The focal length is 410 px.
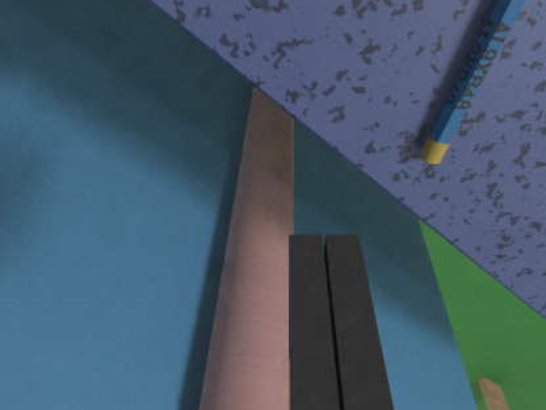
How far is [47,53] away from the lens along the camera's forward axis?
1.806 feet

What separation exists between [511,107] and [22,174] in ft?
1.45

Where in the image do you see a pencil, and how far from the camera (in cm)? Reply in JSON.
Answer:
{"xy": [482, 57], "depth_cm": 12.8}

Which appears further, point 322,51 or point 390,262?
point 390,262

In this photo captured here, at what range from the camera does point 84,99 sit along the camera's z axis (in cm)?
54.7

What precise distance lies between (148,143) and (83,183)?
0.440ft

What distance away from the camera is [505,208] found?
180mm

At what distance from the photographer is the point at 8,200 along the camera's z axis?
39.9cm

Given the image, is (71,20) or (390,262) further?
(390,262)

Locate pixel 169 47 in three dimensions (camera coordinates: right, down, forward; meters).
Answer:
(-0.192, -0.293, 0.773)

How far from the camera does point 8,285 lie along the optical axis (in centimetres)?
35.5

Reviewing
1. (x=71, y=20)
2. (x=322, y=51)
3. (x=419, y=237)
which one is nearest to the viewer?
(x=322, y=51)

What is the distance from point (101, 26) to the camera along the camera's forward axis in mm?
666

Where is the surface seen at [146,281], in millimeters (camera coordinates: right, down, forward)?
(-139, 85, 448)

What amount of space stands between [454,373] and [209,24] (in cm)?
85.9

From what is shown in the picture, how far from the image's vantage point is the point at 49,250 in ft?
1.30

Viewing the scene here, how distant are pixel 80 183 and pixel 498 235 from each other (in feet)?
1.40

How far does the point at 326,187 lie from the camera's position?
0.88 metres
